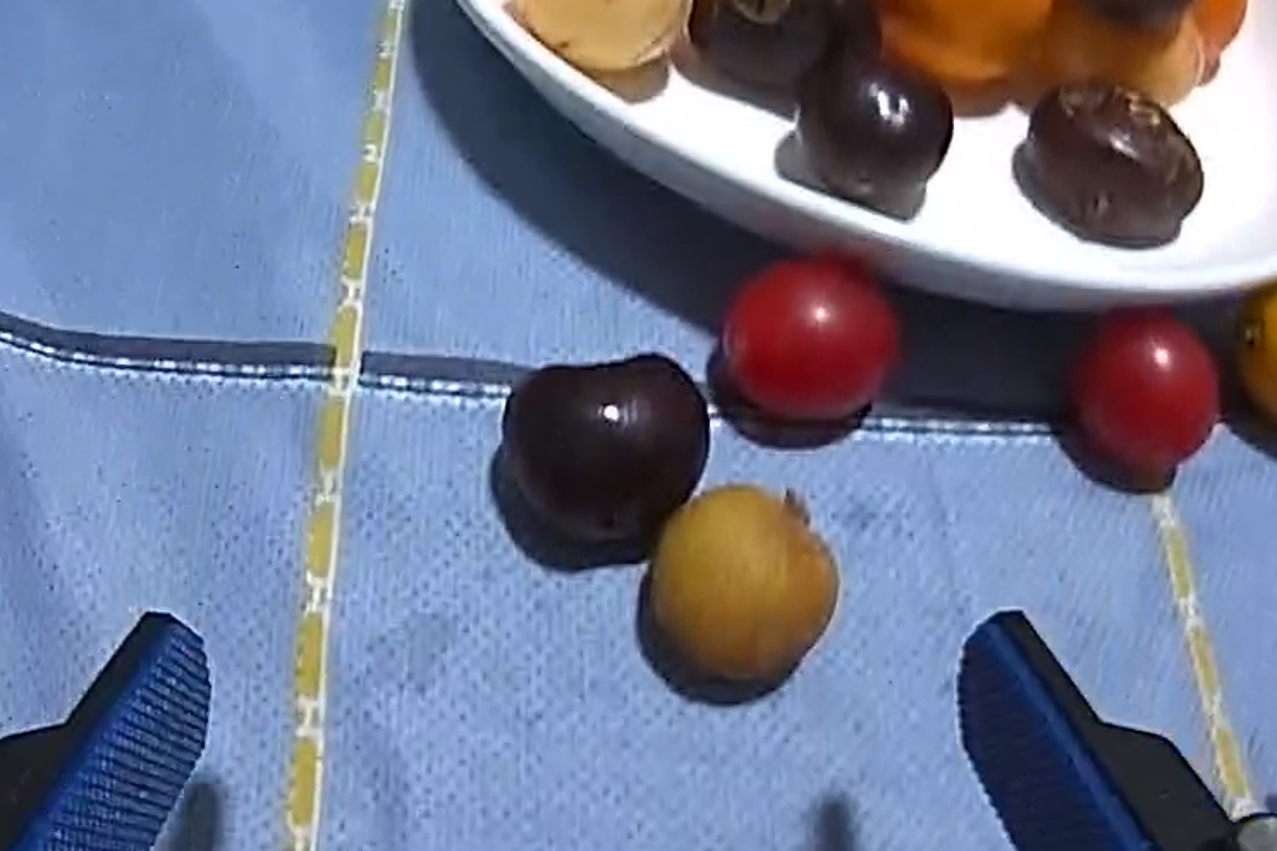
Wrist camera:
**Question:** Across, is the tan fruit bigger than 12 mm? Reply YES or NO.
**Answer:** YES.

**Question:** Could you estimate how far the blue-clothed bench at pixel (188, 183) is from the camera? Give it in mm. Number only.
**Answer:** 221

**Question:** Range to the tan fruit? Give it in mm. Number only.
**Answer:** 147

